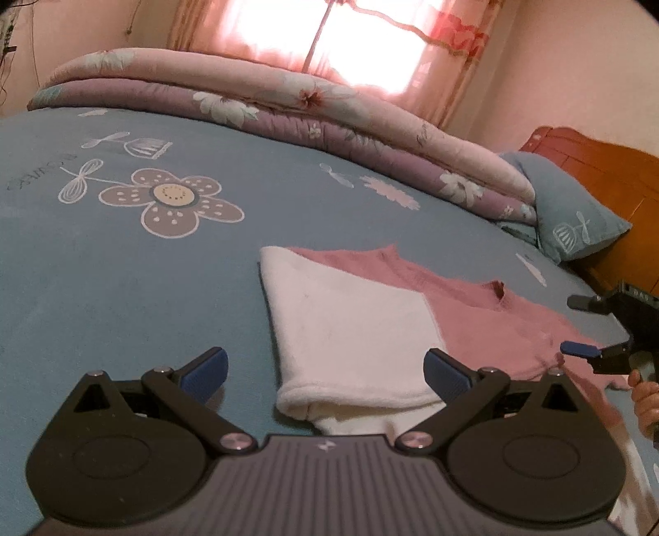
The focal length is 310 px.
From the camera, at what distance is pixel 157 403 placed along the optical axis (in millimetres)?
78

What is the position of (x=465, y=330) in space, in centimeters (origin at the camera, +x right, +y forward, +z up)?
(13.9, 27.9, -5.1)

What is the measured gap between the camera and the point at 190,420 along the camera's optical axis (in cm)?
6.7

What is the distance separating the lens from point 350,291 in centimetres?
25.1

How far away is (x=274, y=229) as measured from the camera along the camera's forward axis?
1.083 ft

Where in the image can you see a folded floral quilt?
(268,102)

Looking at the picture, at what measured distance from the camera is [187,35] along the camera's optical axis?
4.880ft

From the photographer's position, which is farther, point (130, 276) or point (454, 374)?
point (130, 276)

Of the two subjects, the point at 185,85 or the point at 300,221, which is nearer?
the point at 300,221

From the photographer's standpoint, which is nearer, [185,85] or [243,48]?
[185,85]

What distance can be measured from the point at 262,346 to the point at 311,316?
0.038m

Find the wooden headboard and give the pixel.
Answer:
(610, 173)

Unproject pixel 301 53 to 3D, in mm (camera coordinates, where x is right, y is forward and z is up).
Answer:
(-162, 1690, 1533)

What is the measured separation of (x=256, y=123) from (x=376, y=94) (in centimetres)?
162.5

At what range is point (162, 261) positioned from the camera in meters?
0.222

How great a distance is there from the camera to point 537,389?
0.074m

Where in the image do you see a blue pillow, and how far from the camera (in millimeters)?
(576, 223), 781 millimeters

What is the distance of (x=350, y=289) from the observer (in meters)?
0.254

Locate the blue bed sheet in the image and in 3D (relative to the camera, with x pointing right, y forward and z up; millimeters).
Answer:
(123, 288), at (-143, 183, -7)

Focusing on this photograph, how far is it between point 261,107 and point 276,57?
57.89 inches

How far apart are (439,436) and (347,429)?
0.329 feet
